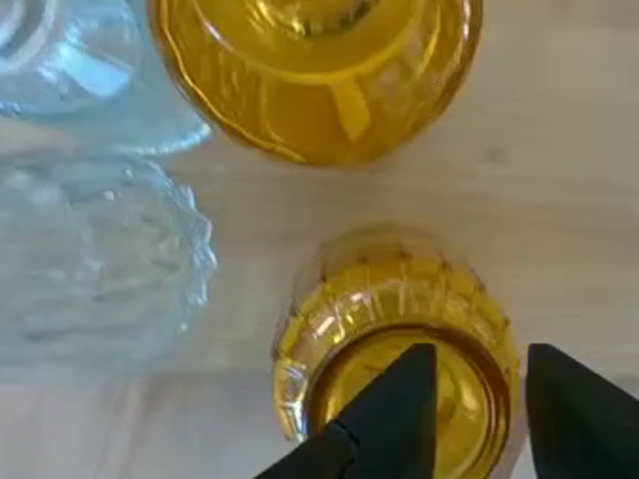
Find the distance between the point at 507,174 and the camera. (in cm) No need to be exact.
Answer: 21
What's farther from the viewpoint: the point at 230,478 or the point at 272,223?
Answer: point at 230,478
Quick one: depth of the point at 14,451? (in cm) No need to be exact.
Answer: 27
